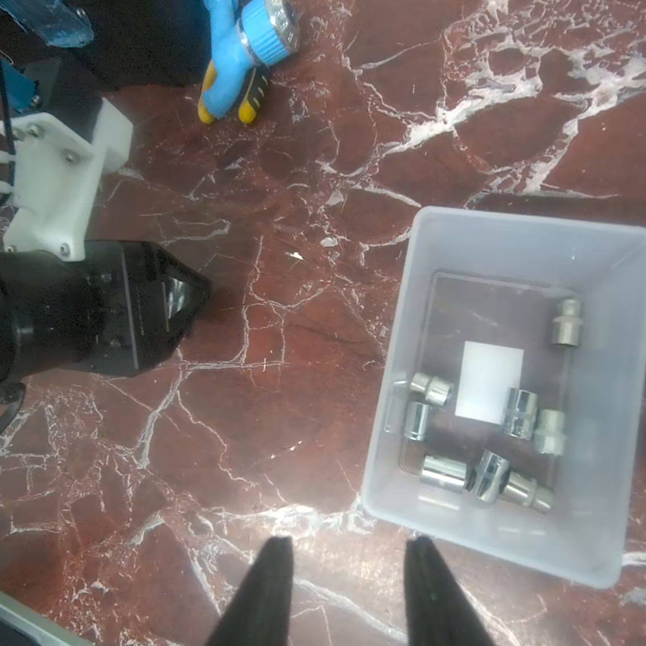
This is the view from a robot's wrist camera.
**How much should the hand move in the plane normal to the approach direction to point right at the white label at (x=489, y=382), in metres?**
right: 0.090 metres and down: 0.045 metres

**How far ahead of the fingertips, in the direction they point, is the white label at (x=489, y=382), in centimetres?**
14.4 centimetres

